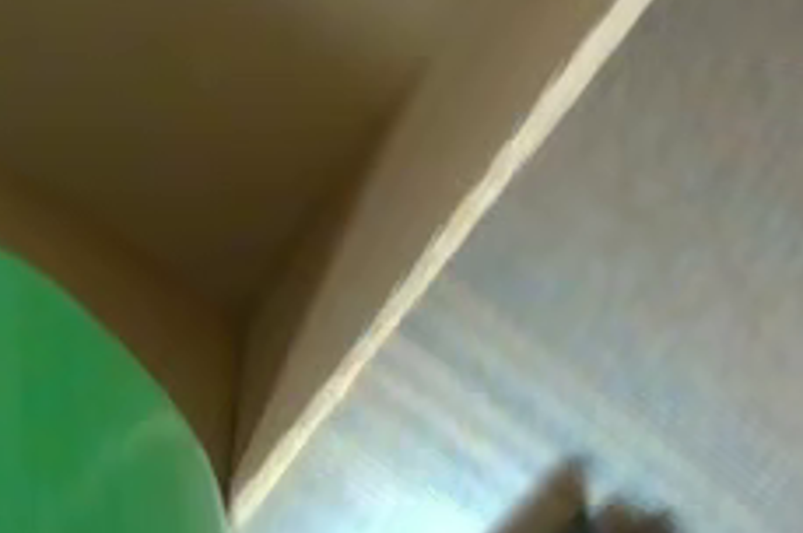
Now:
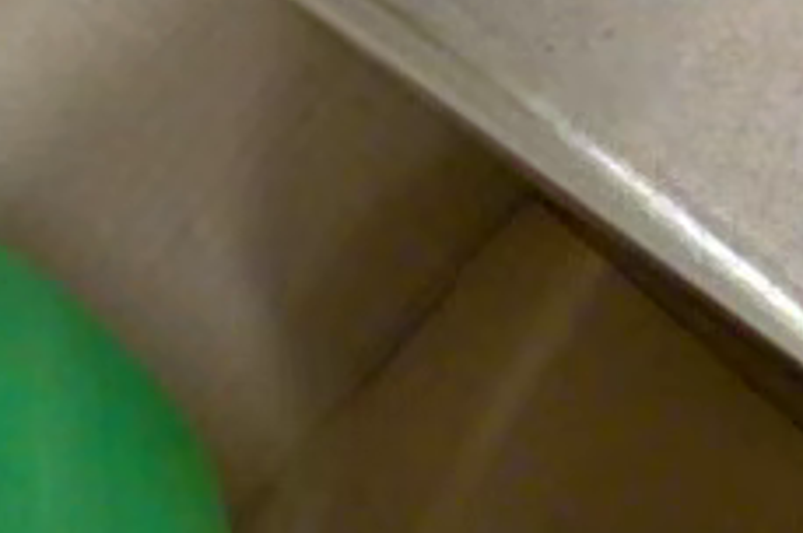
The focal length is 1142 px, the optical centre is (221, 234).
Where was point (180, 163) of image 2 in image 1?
out of view
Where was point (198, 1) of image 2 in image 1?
out of view
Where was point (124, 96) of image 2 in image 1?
out of view
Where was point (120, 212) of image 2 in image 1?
out of view
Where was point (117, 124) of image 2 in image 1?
out of view
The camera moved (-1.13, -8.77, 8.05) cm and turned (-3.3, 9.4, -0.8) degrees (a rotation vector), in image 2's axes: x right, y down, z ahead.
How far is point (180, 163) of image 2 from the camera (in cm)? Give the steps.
Match in image 1: out of view, so can't triangulate
Estimated depth ≈ 17.3 cm
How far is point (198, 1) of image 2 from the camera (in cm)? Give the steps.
Match in image 1: out of view, so can't triangulate
Estimated depth ≈ 16.5 cm
